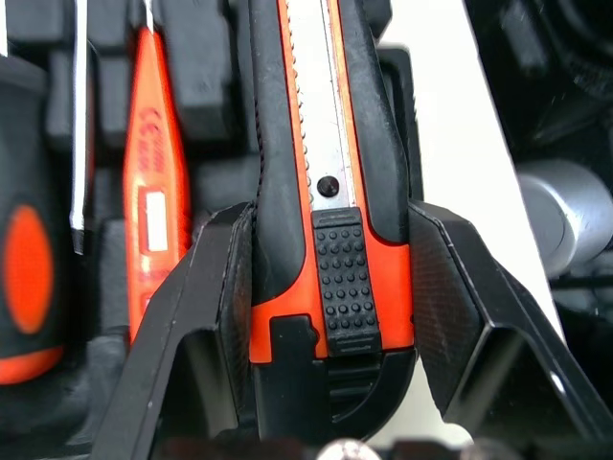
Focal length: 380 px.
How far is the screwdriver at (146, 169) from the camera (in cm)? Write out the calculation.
Physical size ≈ 1.7 cm
Endpoints: (123, 171), (185, 168)
Apparent size = √((185 - 123)² + (171 - 168)²) = 62 px
Depth = focal length × physical size / apparent size = 380 × 1.7 / 62 = 10.4 cm
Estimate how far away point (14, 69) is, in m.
0.11
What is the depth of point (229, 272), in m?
0.07
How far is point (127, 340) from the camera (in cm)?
9.9
